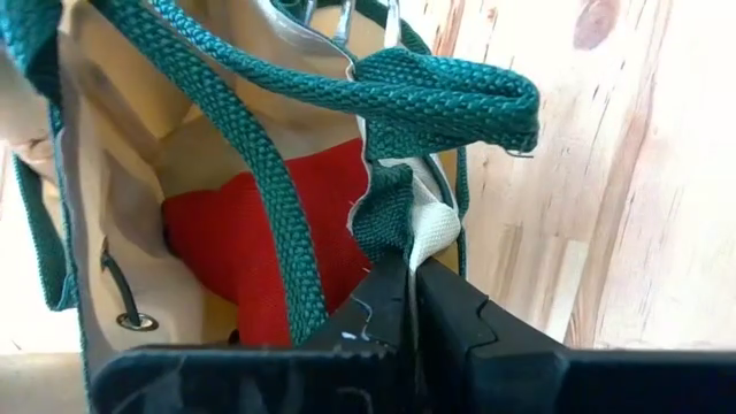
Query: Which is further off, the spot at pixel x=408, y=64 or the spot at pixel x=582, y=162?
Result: The spot at pixel x=582, y=162 is deeper.
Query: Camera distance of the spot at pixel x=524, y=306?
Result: Depth: 19.3 cm.
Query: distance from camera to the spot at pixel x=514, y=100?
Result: The depth is 8.4 cm.
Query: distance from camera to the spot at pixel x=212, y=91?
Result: The depth is 9.5 cm.
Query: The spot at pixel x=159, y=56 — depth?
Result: About 9.3 cm from the camera.
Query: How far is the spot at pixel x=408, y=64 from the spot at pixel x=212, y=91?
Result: The distance is about 5.1 cm.
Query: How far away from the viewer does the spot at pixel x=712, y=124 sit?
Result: 16.7 cm.
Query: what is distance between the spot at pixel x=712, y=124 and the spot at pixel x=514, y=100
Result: Around 14.9 cm, point to point.
